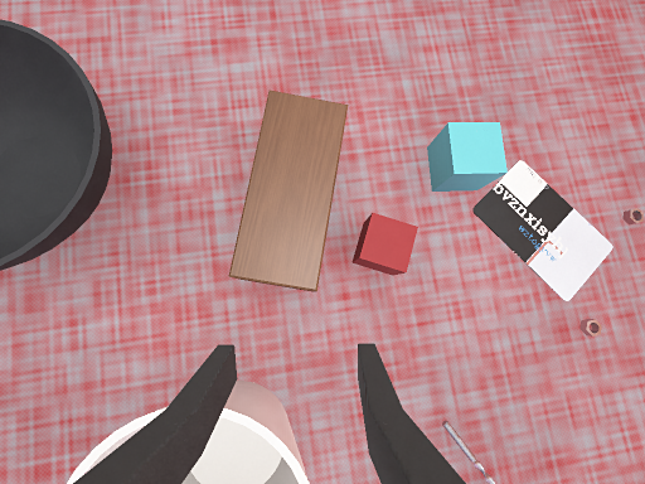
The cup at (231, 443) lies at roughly 18 cm from the camera.
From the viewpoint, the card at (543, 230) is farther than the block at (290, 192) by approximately 4 cm.
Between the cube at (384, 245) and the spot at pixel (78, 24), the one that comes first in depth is the cube at (384, 245).
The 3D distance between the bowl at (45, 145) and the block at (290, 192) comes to 16 cm.
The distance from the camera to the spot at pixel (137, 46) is 22 cm.
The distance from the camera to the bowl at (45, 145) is 20 cm.
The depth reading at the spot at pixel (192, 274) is 19 cm.
